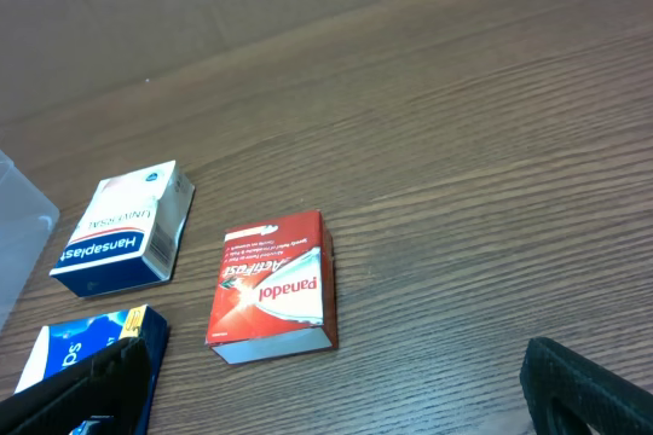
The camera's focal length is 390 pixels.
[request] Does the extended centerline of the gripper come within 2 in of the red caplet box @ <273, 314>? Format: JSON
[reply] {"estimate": false}
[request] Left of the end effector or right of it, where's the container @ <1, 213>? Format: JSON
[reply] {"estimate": "left"}
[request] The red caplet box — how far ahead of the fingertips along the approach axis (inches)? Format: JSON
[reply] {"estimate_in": 4.1}
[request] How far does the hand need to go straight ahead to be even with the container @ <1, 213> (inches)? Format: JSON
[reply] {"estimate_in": 8.9}
